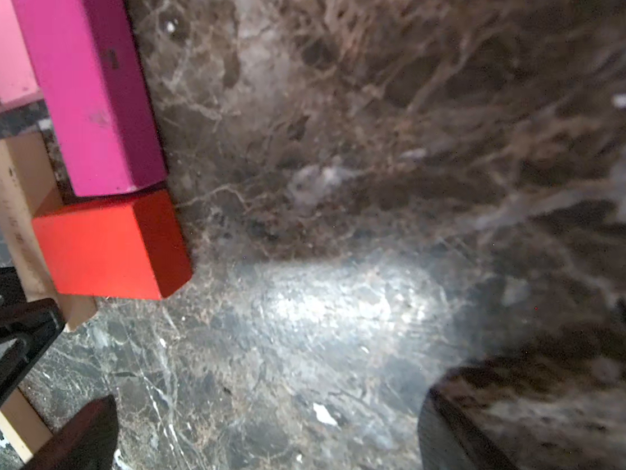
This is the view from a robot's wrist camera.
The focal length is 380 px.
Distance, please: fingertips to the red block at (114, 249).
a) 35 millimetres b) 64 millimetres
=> b
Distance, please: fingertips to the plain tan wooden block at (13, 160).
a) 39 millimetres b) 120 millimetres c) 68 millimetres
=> b
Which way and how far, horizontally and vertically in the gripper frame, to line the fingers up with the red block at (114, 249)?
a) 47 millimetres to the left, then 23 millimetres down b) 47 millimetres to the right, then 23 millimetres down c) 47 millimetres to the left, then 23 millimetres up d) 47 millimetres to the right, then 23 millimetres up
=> c
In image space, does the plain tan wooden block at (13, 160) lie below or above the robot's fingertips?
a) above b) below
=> a
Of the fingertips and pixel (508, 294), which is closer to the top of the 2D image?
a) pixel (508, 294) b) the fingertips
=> a
